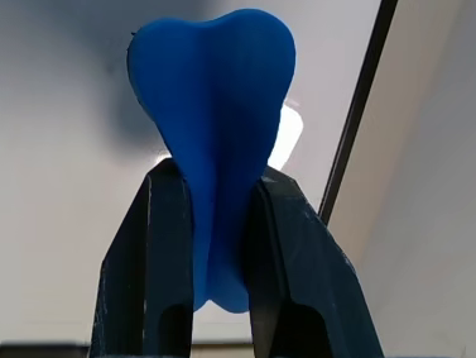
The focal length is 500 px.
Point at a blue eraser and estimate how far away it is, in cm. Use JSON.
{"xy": [211, 77], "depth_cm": 10.2}
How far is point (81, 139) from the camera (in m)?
0.160
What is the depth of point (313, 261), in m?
0.088
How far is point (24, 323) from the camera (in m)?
0.194
